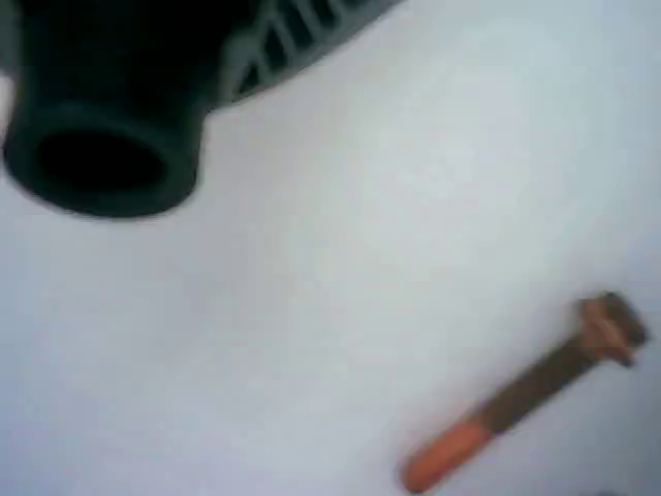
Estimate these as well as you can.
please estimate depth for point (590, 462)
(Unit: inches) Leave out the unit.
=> 8.0
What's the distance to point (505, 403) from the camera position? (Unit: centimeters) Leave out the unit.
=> 21.4
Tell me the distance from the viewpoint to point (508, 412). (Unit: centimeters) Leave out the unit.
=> 21.2
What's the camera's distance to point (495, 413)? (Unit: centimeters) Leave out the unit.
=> 21.2
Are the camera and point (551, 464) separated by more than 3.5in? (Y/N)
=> Y.
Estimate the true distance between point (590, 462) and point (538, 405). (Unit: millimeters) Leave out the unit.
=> 30
